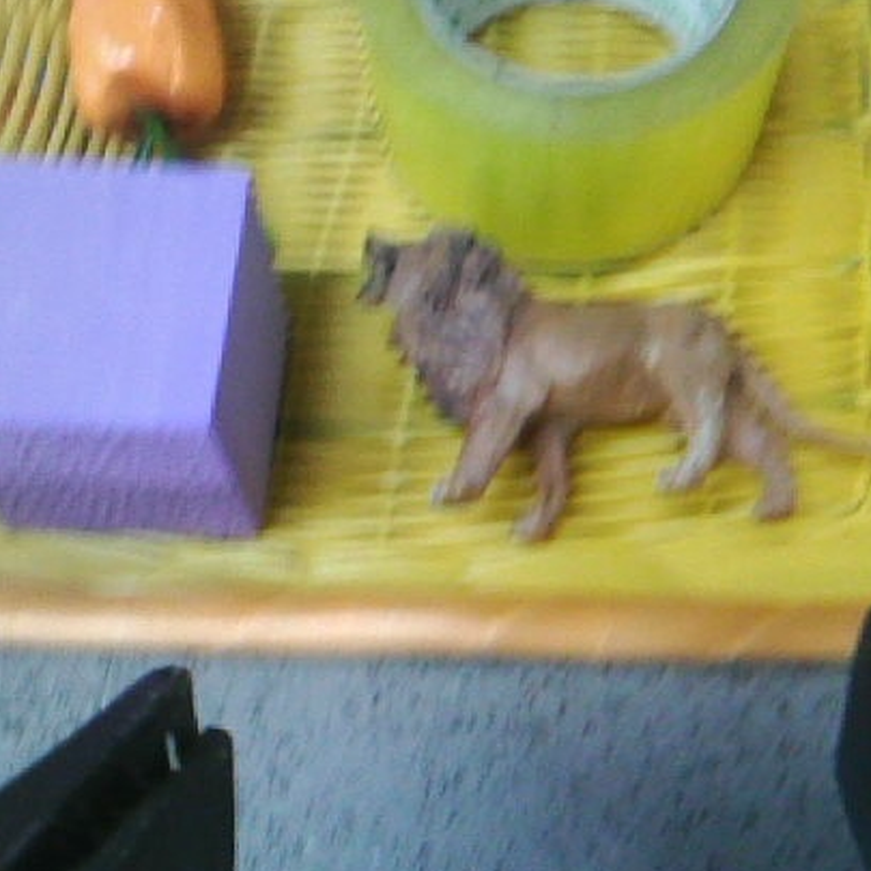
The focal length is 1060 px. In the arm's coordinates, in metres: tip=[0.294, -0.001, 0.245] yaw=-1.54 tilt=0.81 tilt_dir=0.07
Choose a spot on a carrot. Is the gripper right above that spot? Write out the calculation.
Carrot: pixel (149, 56)
Spot straight below the gripper: (558, 851)
Error right in the image ≈ -0.098 m
Error up in the image ≈ 0.190 m
Image right, in the arm's axes = (cos(yaw), sin(yaw)) = (cos(-1.54), sin(-1.54)) = (0.031, -1.000)
Image up, in the arm's axes = (-sin(yaw), cos(yaw)) = (1.000, 0.031)
Move = error right × image right + error up × image up = -0.098 × (0.031, -1.000) + 0.190 × (1.000, 0.031) = (0.187, 0.104) m
New position = tip + move = (0.294, -0.001) + (0.187, 0.104) = (0.481, 0.103) m
Length of the move = √(0.187² + 0.104²) = 0.214 m
Lined up (within 0.02 m)? 0.214 ≥ 0.02, so no
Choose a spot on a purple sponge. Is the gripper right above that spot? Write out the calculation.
Purple sponge: pixel (95, 364)
Spot straight below the gripper: (558, 851)
Error right in the image ≈ -0.086 m
Error up in the image ≈ 0.084 m
Image right, in the arm's axes = (cos(yaw), sin(yaw)) = (cos(-1.54), sin(-1.54)) = (0.031, -1.000)
Image up, in the arm's axes = (-sin(yaw), cos(yaw)) = (1.000, 0.031)
Move = error right × image right + error up × image up = -0.086 × (0.031, -1.000) + 0.084 × (1.000, 0.031) = (0.081, 0.089) m
New position = tip + move = (0.294, -0.001) + (0.081, 0.089) = (0.375, 0.088) m
Length of the move = √(0.081² + 0.089²) = 0.120 m
Lined up (within 0.02 m)? 0.120 ≥ 0.02, so no
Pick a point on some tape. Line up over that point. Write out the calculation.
Tape: pixel (583, 170)
Spot straight below the gripper: (558, 851)
Error right in the image ≈ 0.012 m
Error up in the image ≈ 0.147 m
Image right, in the arm's axes = (cos(yaw), sin(yaw)) = (cos(-1.54), sin(-1.54)) = (0.031, -1.000)
Image up, in the arm's axes = (-sin(yaw), cos(yaw)) = (1.000, 0.031)
Move = error right × image right + error up × image up = 0.012 × (0.031, -1.000) + 0.147 × (1.000, 0.031) = (0.147, -0.007) m
New position = tip + move = (0.294, -0.001) + (0.147, -0.007) = (0.441, -0.008) m
Length of the move = √(0.147² + (-0.007)²) = 0.147 m
Lined up to begin with (within 0.02 m)? 0.147 ≥ 0.02, so no
